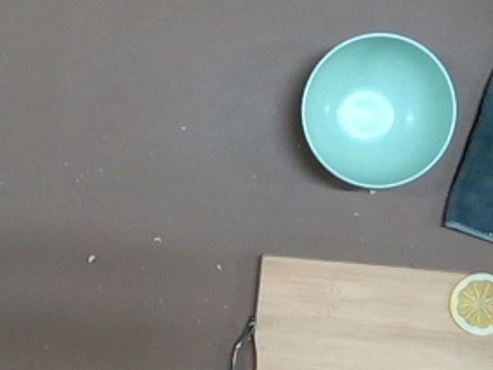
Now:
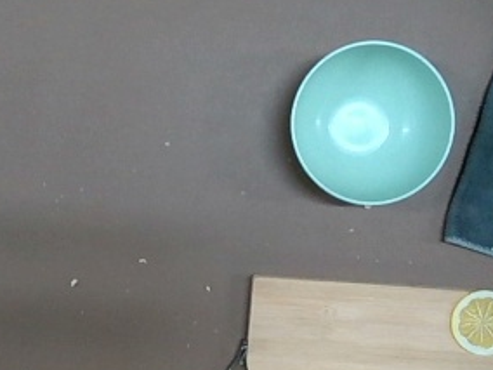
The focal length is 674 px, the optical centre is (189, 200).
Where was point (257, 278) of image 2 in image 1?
[266, 258]
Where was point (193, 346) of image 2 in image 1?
[204, 321]
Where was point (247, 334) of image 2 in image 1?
[255, 310]
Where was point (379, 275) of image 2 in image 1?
[382, 257]
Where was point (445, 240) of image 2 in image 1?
[445, 225]
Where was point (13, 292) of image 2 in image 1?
[33, 267]
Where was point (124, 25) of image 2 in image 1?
[145, 15]
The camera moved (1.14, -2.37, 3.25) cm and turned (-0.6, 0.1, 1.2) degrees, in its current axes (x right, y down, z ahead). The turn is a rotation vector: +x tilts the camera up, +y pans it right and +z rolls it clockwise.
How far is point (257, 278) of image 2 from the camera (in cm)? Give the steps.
Match in image 1: (266, 258)
Lens distortion: small
With the camera's turn undone = (266, 258) rotated by (0.6, -0.1, -1.2) degrees = (266, 249)
Shift in y = 249 - 278 = -29 px
Pixels from centre = 249 - 200 = 49 px
Depth = (focal length × move down - pixels from centre × move ahead) / shift = (674 × (-2.37) - 49 × 3.25) / (-29) = (-1597.38 - 159.25) / (-29) = -1756.63 / (-29) = 60.6 cm
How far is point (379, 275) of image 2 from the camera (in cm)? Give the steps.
Match in image 1: (382, 257)
Lens distortion: small
With the camera's turn undone = (382, 257) rotated by (0.6, -0.1, -1.2) degrees = (382, 246)
Shift in y = 246 - 275 = -29 px
Pixels from centre = 246 - 200 = 46 px
Depth = (focal length × move down - pixels from centre × move ahead) / shift = (674 × (-2.37) - 46 × 3.25) / (-29) = (-1597.38 - 149.5) / (-29) = -1746.88 / (-29) = 60.2 cm
